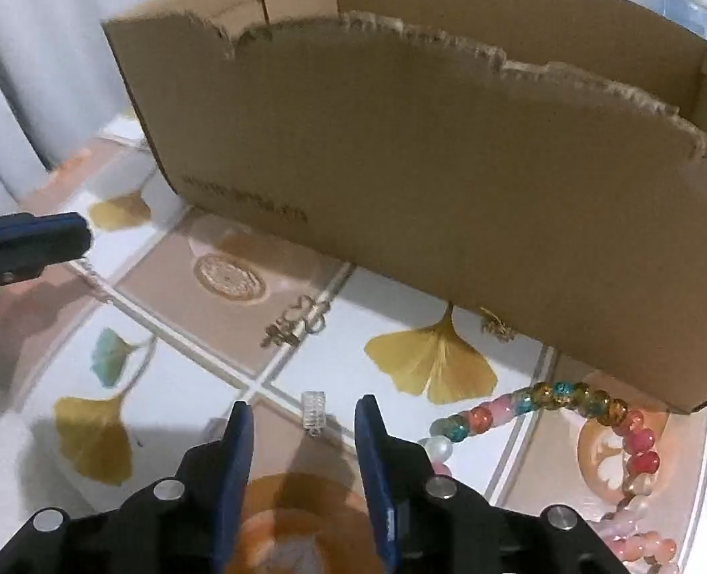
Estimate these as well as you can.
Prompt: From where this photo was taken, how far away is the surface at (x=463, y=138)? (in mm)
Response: 111 millimeters

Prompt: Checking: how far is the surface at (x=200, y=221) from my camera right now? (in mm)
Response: 212 millimeters

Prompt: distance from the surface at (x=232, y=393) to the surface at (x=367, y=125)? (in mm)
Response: 110 millimeters

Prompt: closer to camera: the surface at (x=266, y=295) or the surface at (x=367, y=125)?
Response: the surface at (x=367, y=125)

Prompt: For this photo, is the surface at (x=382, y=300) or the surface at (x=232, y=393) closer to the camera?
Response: the surface at (x=232, y=393)

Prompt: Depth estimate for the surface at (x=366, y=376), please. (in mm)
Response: 157 millimeters

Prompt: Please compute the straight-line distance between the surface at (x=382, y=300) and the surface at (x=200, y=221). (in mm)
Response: 110 millimeters

